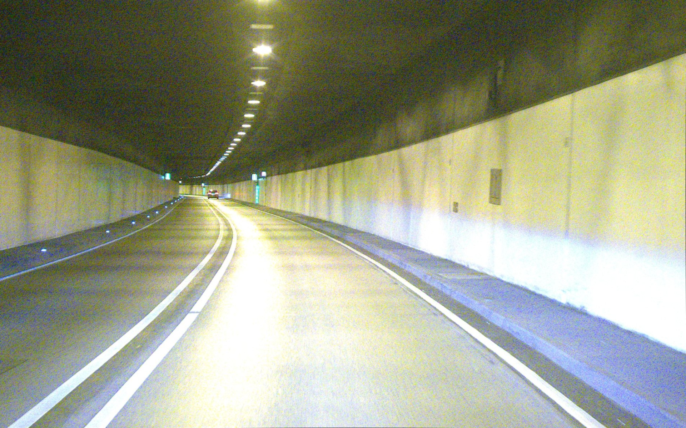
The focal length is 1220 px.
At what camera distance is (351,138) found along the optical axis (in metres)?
53.1

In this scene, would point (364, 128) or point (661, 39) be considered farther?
point (364, 128)

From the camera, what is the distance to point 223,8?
22.5 meters

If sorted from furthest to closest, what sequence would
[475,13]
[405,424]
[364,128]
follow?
[364,128]
[475,13]
[405,424]

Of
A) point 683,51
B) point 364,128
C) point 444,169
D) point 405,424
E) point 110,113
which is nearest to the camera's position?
point 405,424

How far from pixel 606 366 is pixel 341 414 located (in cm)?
278

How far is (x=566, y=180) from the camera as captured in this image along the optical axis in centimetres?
1572

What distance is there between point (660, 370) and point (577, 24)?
22.2 ft

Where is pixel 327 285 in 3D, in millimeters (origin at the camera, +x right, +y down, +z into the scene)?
(-212, 1238, 20080)

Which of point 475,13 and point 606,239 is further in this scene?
point 475,13

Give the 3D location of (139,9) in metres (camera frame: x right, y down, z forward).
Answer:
(-3.74, -3.71, 22.82)

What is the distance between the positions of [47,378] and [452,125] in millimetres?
18074

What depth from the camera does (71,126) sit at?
3486 cm

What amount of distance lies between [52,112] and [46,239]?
3307 millimetres

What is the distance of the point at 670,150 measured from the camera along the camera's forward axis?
11.3 metres

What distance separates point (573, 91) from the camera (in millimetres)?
15450

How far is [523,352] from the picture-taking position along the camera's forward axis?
11844mm

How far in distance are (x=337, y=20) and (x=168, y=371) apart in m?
14.6

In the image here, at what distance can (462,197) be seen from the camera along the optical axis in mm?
25021

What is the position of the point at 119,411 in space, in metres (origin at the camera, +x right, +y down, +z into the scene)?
(-1.51, 1.37, 8.37)

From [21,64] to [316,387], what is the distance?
19604mm

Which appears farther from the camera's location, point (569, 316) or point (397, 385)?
point (569, 316)

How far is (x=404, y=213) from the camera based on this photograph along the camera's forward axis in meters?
34.7
